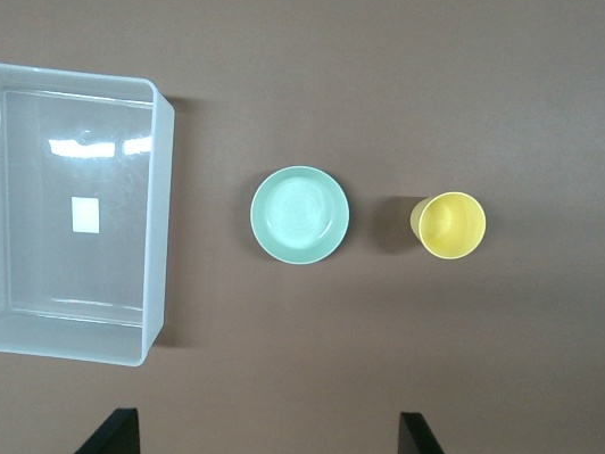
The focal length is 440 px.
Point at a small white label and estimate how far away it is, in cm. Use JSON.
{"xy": [85, 207], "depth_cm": 58.0}
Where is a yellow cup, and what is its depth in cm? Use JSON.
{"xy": [447, 220], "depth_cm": 57.5}
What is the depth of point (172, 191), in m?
0.577
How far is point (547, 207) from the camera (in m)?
0.578
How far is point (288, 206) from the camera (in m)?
0.579
